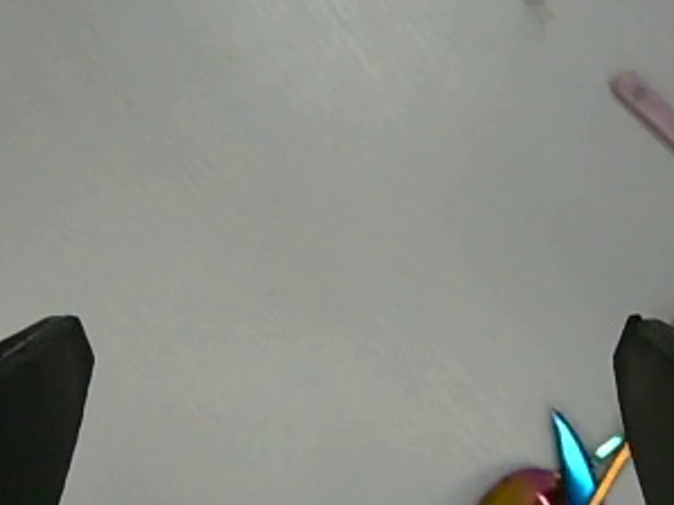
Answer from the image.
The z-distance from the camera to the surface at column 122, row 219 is 16 inches.
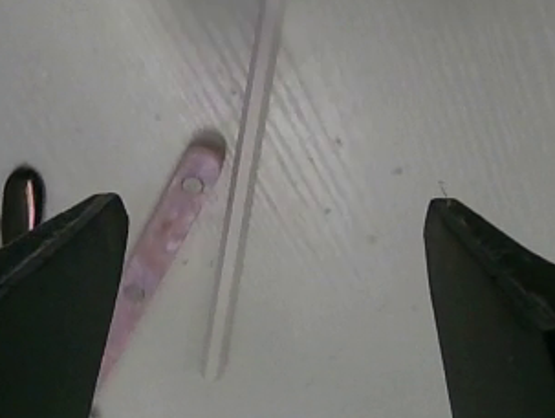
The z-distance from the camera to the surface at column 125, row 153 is 8 inches.
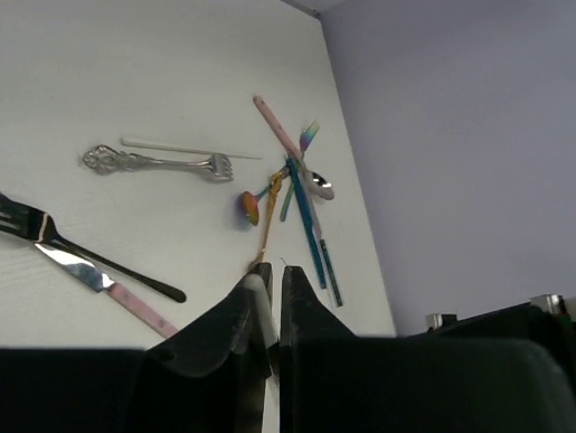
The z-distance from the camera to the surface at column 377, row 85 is 35 inches.
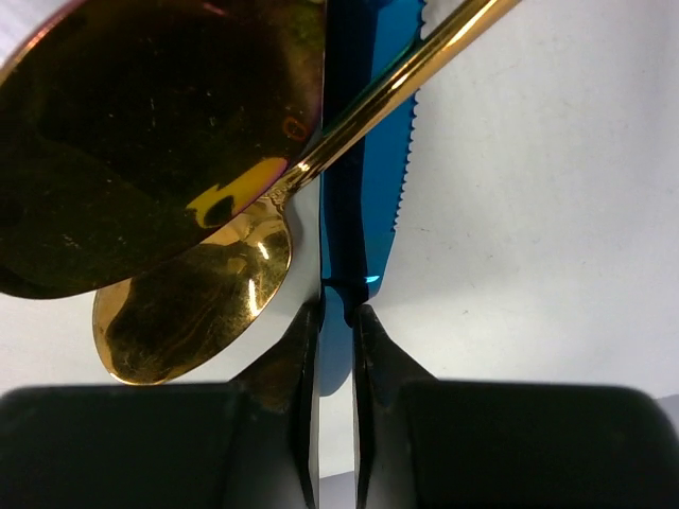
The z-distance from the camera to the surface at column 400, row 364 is 3 inches.
